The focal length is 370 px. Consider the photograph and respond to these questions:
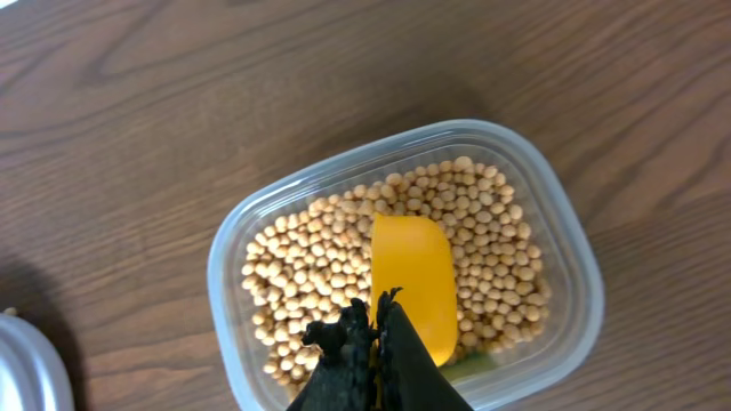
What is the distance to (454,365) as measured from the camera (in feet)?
0.558

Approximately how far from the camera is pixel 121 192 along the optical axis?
0.274 meters

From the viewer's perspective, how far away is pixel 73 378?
0.253m

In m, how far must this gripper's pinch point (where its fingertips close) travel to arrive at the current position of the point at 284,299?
0.099

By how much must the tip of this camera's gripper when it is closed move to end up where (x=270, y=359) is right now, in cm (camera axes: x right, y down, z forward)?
(-4.3, 3.8, 7.9)

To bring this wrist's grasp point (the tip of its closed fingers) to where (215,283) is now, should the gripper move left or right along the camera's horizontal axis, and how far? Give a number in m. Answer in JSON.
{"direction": "left", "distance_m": 0.068}

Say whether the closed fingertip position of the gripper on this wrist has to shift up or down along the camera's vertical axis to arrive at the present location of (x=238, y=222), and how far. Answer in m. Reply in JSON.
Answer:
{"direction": "up", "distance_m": 0.026}

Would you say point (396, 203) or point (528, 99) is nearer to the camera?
point (396, 203)

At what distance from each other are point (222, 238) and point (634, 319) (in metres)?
0.226

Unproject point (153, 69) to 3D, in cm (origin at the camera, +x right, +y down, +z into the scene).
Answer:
(-16.5, -10.7, 29.1)

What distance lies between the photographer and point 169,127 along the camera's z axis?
278 millimetres

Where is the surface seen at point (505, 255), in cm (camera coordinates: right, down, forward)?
(7.0, 2.5, 18.0)

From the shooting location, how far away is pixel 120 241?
0.267 metres

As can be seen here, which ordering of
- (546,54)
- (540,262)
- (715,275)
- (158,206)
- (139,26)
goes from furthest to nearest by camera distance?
(139,26) > (158,206) > (546,54) > (715,275) > (540,262)

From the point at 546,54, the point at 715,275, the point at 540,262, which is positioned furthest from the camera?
the point at 546,54

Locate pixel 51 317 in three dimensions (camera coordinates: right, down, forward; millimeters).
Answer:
(-223, 83, 264)

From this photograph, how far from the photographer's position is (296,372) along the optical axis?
0.174 m

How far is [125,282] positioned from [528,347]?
0.260 m

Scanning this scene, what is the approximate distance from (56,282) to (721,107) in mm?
456

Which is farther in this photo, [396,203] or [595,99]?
[595,99]

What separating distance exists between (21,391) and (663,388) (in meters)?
0.368

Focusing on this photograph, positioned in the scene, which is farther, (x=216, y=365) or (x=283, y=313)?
(x=216, y=365)

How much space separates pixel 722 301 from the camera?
20.0 cm

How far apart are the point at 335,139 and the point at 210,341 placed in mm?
158

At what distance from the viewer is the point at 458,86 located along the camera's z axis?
0.811 ft

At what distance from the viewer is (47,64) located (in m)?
0.310

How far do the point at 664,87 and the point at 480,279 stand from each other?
173 millimetres
